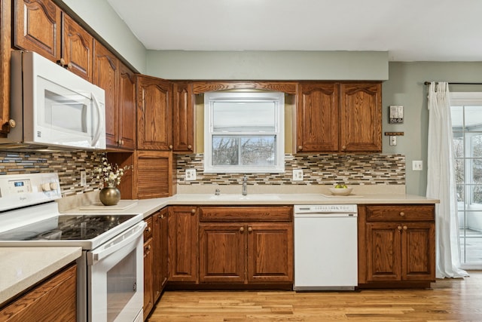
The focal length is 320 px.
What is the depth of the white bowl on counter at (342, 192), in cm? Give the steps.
Opposite edges: (329, 190), (352, 189)
True size ≈ 22.6 cm
Size in the image = √((352 - 329)² + (190 - 189)²) = 23 px
Depth = focal length · true size / size in the image = 320 · 22.6 / 23 = 314.4 cm
